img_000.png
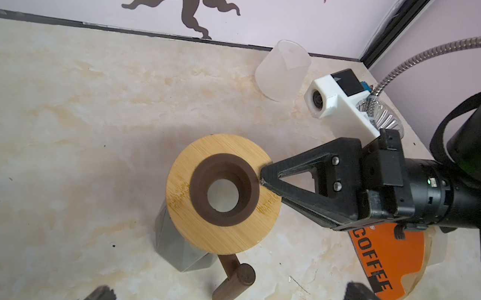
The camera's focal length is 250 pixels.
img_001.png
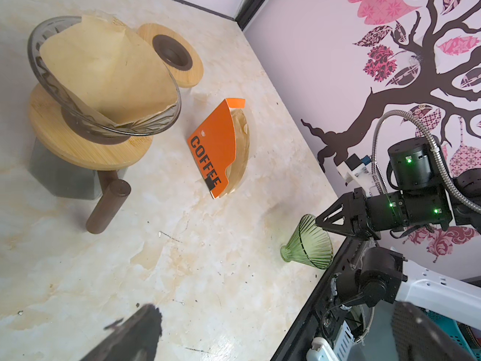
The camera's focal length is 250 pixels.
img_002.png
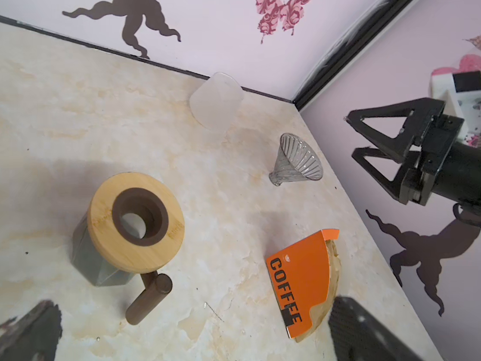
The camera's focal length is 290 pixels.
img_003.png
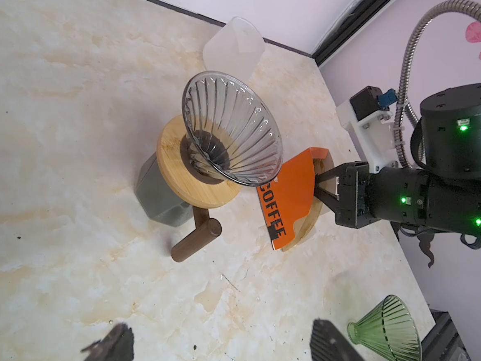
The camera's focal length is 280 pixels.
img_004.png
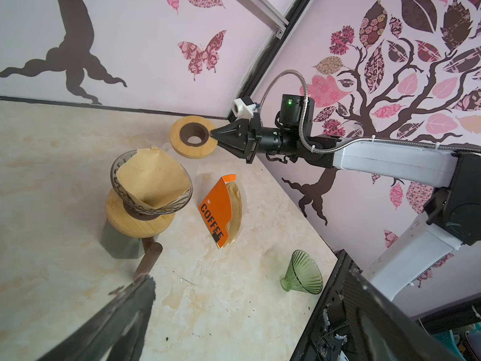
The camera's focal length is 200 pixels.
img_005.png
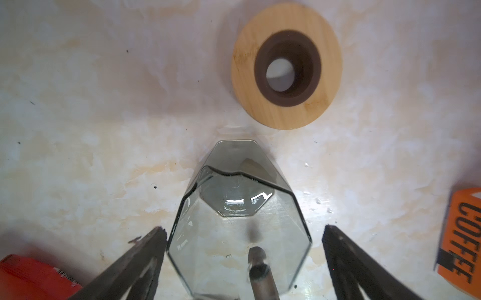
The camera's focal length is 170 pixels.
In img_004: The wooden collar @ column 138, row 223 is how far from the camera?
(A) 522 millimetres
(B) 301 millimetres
B
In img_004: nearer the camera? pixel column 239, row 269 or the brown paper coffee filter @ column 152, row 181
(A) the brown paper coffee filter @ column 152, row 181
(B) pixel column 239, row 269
A
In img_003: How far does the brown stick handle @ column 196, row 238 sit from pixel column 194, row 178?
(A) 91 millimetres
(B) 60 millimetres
B
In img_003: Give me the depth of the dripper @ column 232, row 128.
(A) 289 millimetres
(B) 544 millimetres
A
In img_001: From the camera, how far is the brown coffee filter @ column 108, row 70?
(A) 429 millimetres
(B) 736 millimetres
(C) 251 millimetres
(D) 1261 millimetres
C
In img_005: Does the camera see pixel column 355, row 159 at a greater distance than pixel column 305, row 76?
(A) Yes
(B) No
A
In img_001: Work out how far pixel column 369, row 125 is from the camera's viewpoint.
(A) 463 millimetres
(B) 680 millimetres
B
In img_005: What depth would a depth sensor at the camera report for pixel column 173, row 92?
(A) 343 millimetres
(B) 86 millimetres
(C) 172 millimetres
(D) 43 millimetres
C
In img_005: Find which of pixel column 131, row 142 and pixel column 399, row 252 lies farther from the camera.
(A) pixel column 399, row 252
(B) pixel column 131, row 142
A
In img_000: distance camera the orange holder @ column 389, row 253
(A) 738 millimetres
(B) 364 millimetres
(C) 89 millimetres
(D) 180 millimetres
B
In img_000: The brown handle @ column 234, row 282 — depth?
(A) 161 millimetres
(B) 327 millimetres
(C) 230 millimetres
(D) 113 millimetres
C
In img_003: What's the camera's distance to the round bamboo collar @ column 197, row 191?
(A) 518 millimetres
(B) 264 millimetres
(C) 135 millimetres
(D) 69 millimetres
B
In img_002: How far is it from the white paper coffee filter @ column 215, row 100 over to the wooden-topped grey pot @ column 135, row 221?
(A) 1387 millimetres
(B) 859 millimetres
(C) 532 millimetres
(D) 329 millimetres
D
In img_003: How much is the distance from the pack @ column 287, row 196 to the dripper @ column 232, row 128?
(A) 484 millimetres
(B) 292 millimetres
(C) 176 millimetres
C
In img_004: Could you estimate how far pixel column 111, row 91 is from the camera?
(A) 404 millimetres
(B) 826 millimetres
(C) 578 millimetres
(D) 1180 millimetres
C
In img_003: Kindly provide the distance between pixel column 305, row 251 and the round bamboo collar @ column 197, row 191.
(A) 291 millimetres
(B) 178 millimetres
A
